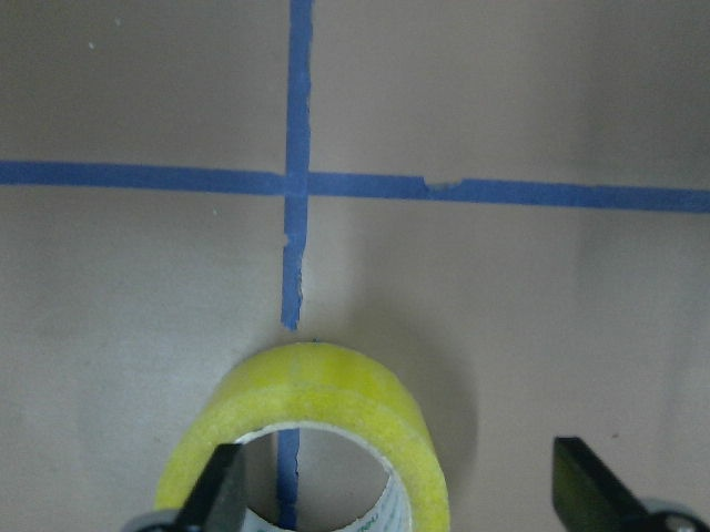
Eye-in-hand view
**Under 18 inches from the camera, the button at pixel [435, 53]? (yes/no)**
Not in frame

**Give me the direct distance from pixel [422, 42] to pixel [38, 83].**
Approx. 6.3 inches

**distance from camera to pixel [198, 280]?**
Approx. 8.9 inches

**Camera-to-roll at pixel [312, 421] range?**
Approx. 7.3 inches

